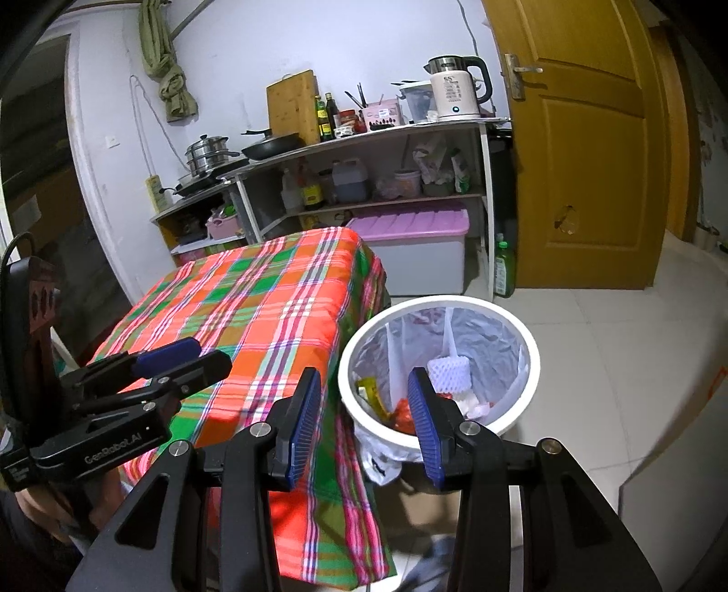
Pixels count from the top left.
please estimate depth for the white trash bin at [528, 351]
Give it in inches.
Its depth is about 11.3 in.
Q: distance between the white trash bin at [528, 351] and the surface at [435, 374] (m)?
Best guess: 0.153 m.
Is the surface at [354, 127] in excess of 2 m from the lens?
no
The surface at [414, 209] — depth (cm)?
Estimated at 124.1 cm.
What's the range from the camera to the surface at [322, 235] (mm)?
That's 598 mm.
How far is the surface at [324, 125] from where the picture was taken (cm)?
Close to 117.4 cm.
